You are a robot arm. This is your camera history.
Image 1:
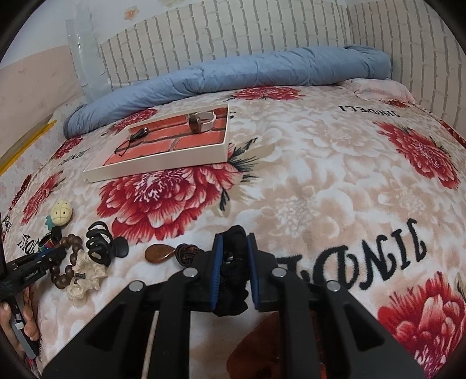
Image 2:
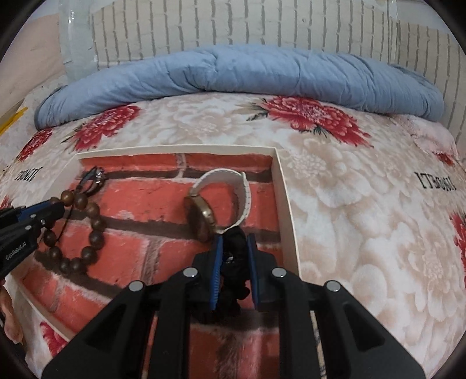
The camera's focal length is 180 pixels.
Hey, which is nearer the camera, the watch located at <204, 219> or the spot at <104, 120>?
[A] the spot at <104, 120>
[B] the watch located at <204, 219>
[B]
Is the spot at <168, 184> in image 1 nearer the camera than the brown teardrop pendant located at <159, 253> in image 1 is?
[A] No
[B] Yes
[A]
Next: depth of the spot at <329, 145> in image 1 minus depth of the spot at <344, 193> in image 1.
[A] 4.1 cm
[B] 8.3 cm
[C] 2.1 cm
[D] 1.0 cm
[B]
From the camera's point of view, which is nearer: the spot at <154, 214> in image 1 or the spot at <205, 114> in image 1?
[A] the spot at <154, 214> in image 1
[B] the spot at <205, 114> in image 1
[A]
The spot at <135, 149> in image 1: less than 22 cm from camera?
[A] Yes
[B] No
[B]
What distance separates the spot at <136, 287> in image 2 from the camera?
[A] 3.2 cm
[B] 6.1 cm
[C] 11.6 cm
[B]
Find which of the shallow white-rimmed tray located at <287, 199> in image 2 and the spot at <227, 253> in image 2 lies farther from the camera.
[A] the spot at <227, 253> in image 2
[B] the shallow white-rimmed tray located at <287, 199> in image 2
[B]
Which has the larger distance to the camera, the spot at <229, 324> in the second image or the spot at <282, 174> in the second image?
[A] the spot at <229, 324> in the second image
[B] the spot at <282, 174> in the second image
[B]
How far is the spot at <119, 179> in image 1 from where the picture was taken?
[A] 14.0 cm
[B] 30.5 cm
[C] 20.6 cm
[B]
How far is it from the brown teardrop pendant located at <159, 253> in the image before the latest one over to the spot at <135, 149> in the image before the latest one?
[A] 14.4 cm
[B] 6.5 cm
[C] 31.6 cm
[C]
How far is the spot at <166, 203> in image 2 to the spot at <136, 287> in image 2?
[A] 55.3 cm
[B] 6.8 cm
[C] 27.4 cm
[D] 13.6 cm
[D]
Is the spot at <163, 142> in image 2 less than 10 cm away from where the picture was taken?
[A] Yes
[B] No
[B]
